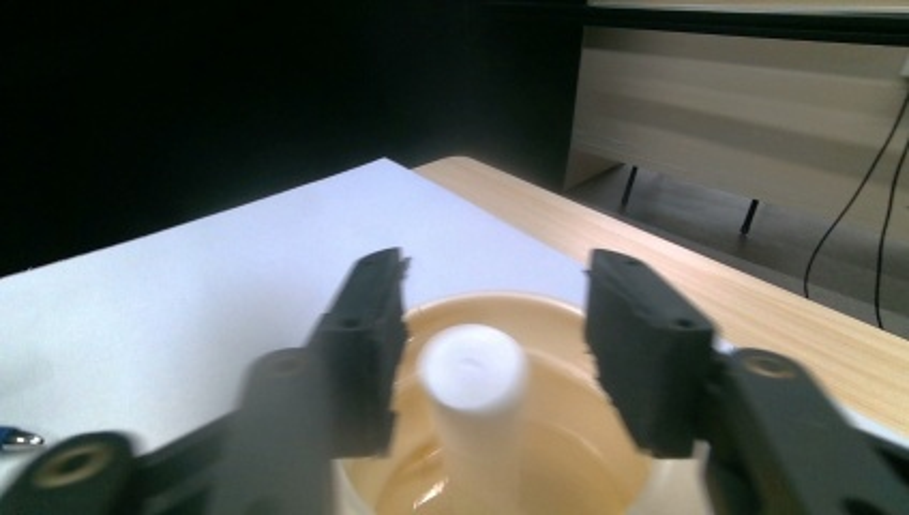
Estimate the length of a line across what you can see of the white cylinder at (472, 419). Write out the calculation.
True span ≈ 2.4 cm
Edge pixels: (434, 419), (519, 419)
Apparent span = 519 - 434 = 85 px
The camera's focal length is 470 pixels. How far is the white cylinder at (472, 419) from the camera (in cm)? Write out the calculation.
Depth = focal length × true span / apparent span = 470 × 2.4 / 85 = 13.3 cm
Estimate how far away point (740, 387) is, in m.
0.061
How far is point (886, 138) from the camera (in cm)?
98.8
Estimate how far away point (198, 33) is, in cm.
71.1
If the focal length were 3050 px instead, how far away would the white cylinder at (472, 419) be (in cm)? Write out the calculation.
Depth = focal length × true span / apparent span = 3050 × 2.4 / 85 = 86.1 cm
